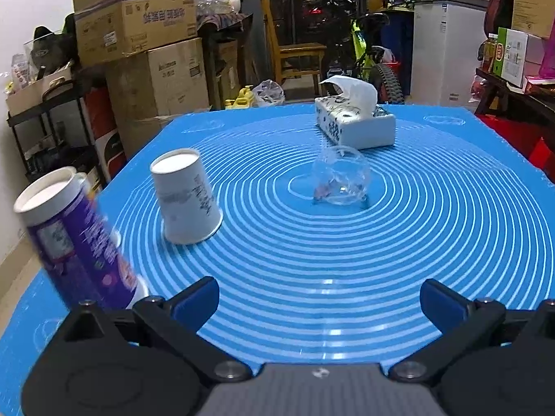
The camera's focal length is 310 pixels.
Which direction word would guide someone correctly about where the white paper cup @ (192,214) is relative to the taller paper cup @ (85,266), left or right?
(a) right (b) left
(a) right
To push the cardboard box @ (157,84) off the farther of the photo's left and right edges, which side of it do I poke, left or right?
(a) right (b) left
(b) left
If the taller paper cup @ (85,266) were put where the white paper cup @ (192,214) is and the white paper cup @ (192,214) where the taller paper cup @ (85,266) is, would the white paper cup @ (192,214) be moving away from the camera?
(a) no (b) yes
(a) no
